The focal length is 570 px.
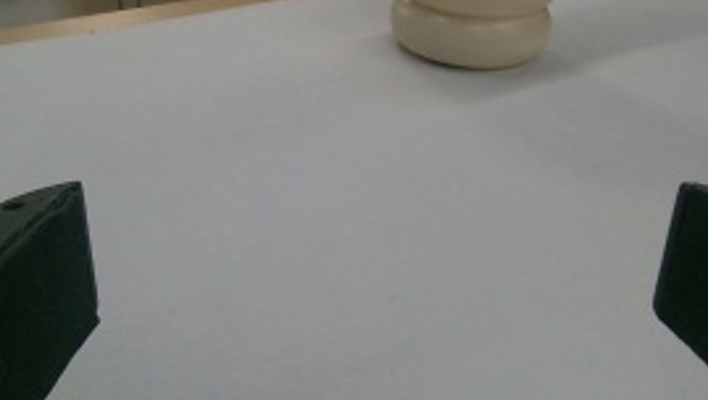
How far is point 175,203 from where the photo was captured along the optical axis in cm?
23.5

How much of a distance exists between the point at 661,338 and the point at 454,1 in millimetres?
220

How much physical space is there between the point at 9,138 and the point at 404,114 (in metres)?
0.20

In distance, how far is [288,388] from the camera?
167 millimetres

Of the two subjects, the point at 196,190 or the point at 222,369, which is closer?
the point at 222,369

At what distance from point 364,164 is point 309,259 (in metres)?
0.07

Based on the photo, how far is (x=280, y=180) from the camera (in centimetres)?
25.4

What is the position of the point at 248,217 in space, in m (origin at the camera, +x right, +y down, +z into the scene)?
(-0.043, 0.007, 0.230)

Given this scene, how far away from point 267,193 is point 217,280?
0.181 ft

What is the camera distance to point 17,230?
0.07 metres

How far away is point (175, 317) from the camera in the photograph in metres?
0.18

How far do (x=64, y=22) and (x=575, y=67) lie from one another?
0.39 m

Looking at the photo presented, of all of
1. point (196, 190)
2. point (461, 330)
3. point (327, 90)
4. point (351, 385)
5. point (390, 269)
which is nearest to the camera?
point (351, 385)

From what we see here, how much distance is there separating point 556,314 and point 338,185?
103 millimetres

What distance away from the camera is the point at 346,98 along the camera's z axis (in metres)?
0.32

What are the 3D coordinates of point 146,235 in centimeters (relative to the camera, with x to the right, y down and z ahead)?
(-8.1, 1.4, 21.7)

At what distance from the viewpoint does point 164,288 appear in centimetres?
19.5

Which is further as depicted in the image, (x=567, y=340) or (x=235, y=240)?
(x=235, y=240)

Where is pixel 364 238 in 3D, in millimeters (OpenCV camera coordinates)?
(4, 15, 225)

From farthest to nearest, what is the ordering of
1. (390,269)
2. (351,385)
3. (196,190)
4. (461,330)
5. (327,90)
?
(327,90) > (196,190) > (390,269) > (461,330) > (351,385)

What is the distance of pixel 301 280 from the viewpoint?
0.20 meters

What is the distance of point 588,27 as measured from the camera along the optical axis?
0.44 metres

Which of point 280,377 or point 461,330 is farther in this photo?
point 461,330
